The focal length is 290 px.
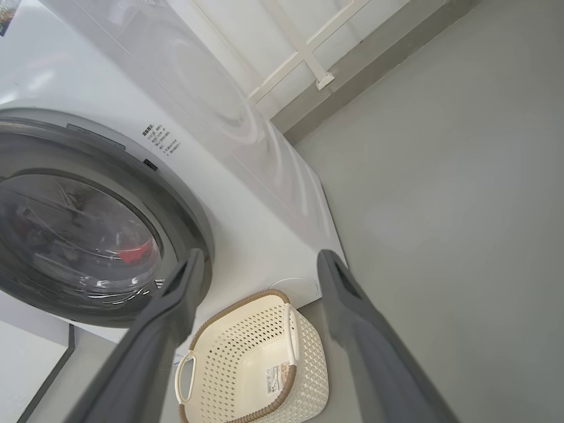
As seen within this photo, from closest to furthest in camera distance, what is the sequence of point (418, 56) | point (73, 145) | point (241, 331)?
1. point (73, 145)
2. point (241, 331)
3. point (418, 56)

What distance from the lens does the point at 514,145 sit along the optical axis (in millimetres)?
575

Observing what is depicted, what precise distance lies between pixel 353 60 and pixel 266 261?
89.2 centimetres

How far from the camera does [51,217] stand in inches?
18.03

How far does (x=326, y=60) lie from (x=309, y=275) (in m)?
0.955

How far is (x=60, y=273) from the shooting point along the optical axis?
1.760ft

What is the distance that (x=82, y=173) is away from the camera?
1.163 ft

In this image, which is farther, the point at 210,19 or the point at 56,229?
the point at 210,19

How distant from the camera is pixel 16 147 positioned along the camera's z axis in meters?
0.324

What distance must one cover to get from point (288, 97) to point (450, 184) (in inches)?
30.40

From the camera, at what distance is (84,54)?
30.0 centimetres

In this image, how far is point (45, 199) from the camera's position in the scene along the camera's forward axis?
16.25 inches

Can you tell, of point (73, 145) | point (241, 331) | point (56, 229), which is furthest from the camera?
point (241, 331)

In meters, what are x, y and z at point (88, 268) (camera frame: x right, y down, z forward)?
(-0.413, 0.123, 0.571)

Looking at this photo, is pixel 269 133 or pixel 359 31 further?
pixel 359 31

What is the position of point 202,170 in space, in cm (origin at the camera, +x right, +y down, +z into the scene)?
(-11.4, -6.0, 40.5)

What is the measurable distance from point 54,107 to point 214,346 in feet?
1.807

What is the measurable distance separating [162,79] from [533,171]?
620 millimetres

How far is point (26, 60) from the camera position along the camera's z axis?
0.972 ft

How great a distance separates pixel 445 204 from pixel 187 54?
0.569 meters

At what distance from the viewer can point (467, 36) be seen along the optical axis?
2.789 ft

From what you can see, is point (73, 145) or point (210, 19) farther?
point (210, 19)

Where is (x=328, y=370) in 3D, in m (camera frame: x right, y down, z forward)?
(0.082, 0.288, 0.535)
